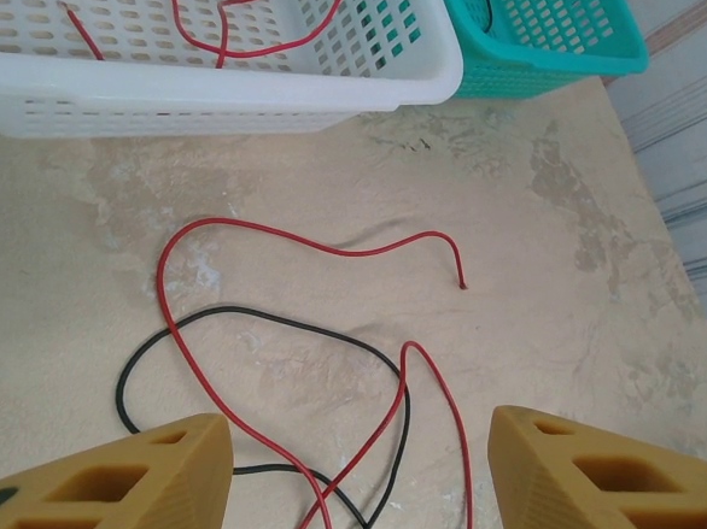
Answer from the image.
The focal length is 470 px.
closest between the spot at pixel (572, 122) and the spot at pixel (135, 200): The spot at pixel (135, 200)
the spot at pixel (652, 216) camera range: 0.570 m
direct distance the spot at pixel (652, 216)–the spot at pixel (3, 240): 0.638 m
the spot at pixel (588, 250) observed depth: 0.473 m
distance from camera to the spot at pixel (44, 281): 0.220 m
depth to the spot at pixel (537, 289): 0.411 m
the spot at pixel (3, 240) camera depth: 0.216 m
straight-line distance the spot at pixel (572, 122) to the spot at pixel (44, 281): 0.535 m
